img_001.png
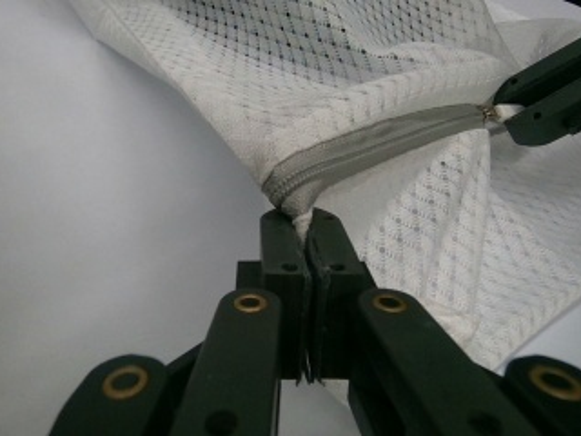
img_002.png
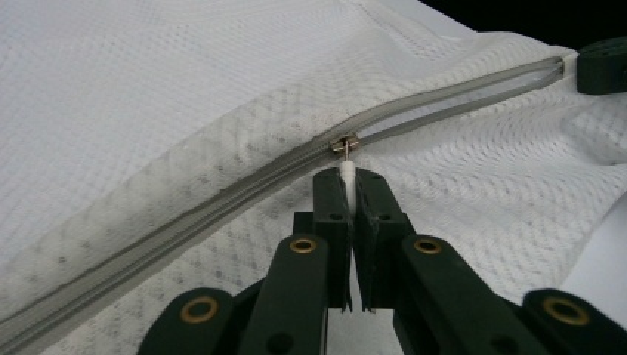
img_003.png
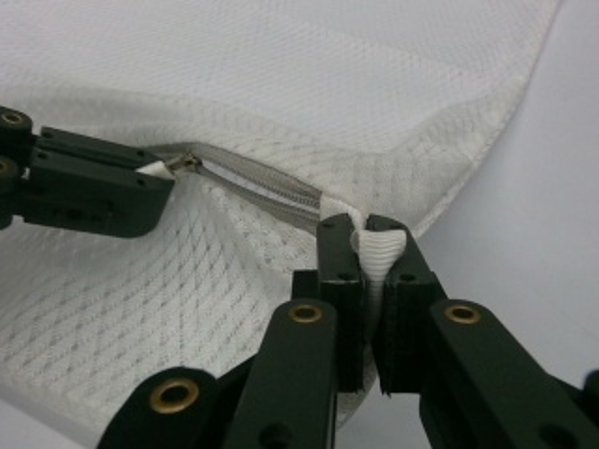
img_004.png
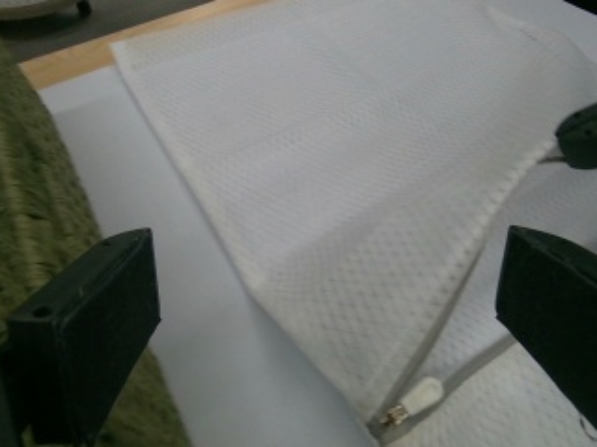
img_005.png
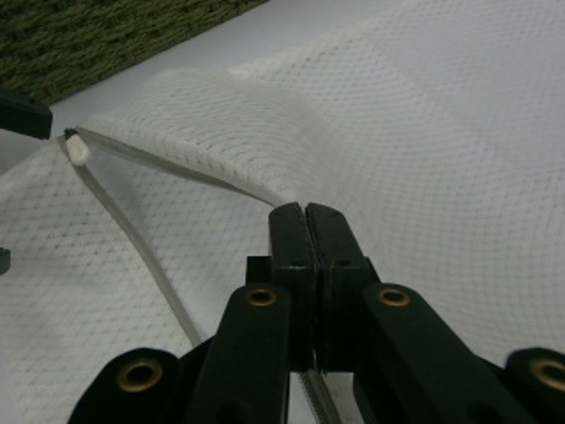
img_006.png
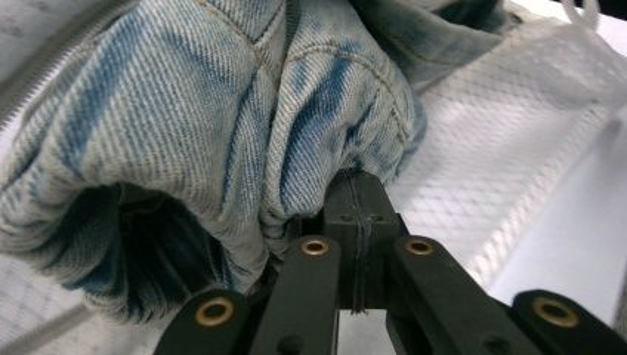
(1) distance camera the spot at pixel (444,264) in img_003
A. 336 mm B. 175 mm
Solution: B. 175 mm
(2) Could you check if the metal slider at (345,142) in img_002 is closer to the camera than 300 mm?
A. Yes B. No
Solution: A. Yes
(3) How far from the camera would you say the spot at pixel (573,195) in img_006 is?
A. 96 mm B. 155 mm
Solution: B. 155 mm
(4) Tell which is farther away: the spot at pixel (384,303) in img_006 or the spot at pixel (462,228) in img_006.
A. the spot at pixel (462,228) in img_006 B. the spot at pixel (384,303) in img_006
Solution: A. the spot at pixel (462,228) in img_006
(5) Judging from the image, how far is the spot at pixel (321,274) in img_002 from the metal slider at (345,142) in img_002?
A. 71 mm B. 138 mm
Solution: A. 71 mm
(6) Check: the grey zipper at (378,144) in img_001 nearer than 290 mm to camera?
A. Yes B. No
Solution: A. Yes
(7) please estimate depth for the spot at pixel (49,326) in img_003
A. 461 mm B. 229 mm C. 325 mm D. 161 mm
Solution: D. 161 mm
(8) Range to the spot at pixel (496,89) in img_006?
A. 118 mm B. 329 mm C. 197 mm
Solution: C. 197 mm
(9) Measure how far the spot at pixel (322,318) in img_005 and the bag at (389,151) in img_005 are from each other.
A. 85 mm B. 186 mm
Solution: B. 186 mm
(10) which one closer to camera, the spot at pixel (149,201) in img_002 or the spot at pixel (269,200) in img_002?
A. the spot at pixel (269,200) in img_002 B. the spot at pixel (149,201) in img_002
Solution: B. the spot at pixel (149,201) in img_002
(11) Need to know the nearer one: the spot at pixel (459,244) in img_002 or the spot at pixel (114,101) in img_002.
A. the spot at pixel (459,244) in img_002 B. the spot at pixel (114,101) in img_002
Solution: A. the spot at pixel (459,244) in img_002
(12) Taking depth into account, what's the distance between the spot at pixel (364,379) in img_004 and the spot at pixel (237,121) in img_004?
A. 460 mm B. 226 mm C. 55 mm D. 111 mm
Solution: B. 226 mm
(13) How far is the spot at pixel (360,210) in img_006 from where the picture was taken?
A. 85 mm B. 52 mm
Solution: A. 85 mm
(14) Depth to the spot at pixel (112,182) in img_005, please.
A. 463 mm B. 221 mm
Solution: B. 221 mm
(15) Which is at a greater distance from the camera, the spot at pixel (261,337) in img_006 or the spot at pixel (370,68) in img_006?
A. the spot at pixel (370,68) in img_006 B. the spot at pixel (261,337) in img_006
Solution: A. the spot at pixel (370,68) in img_006
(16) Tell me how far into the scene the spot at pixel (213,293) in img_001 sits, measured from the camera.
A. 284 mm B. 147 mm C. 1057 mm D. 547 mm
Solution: B. 147 mm
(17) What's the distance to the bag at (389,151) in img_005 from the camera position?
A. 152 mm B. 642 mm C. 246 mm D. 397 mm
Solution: C. 246 mm
